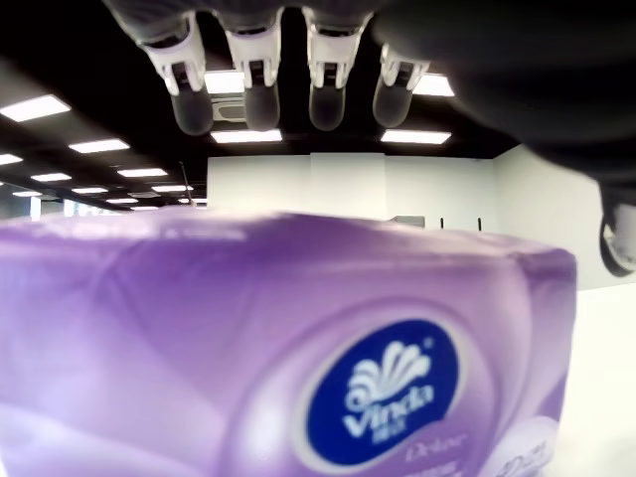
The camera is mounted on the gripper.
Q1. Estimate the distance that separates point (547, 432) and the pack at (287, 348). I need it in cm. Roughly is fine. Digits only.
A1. 7

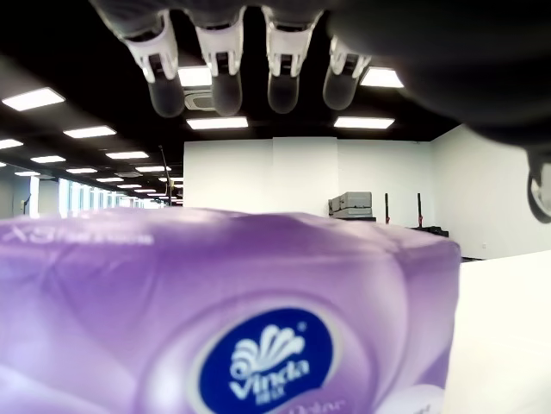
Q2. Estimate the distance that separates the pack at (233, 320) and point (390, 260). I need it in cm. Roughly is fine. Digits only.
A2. 4

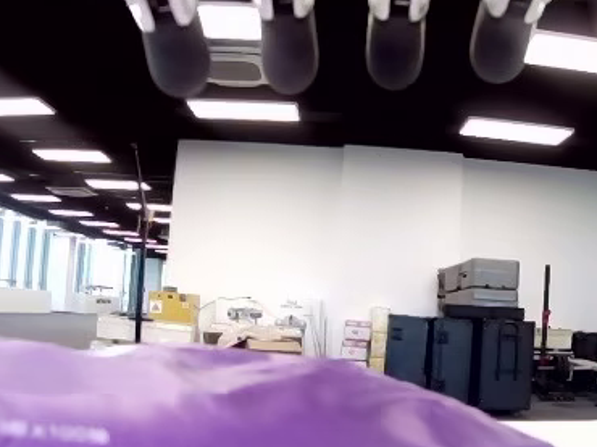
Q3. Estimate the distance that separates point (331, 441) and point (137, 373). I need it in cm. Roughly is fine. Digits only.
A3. 4

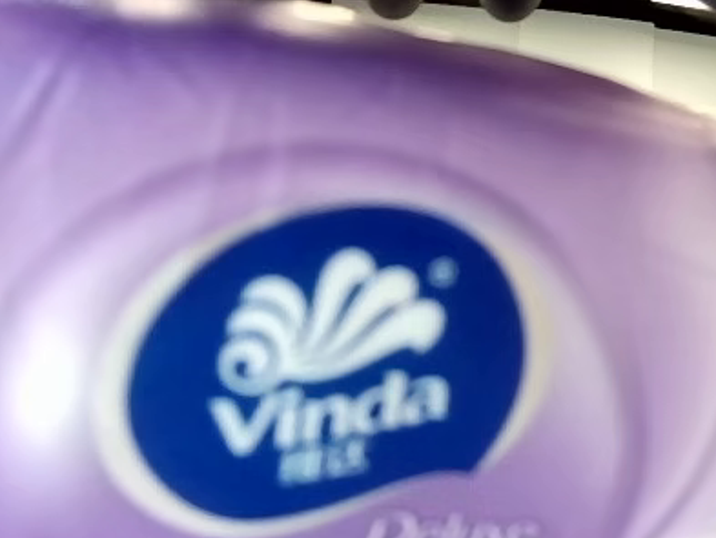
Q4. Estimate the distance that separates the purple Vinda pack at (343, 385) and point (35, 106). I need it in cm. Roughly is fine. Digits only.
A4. 3

